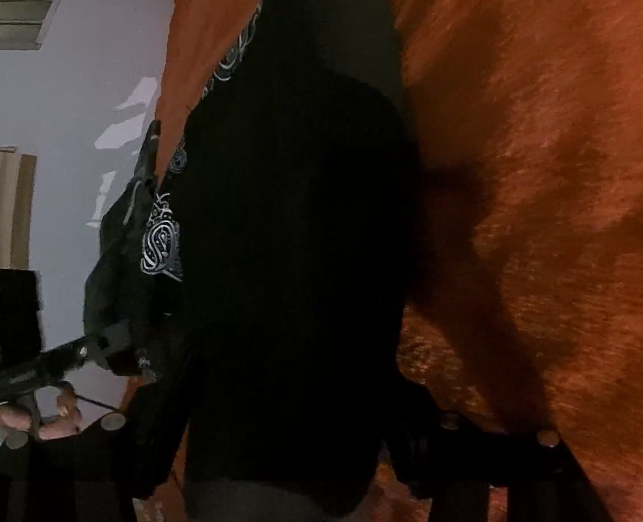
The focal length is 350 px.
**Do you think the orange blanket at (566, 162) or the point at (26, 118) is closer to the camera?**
the orange blanket at (566, 162)

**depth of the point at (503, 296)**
9.6 centimetres

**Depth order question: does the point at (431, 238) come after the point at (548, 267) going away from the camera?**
yep

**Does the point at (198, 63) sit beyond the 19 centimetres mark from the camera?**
yep

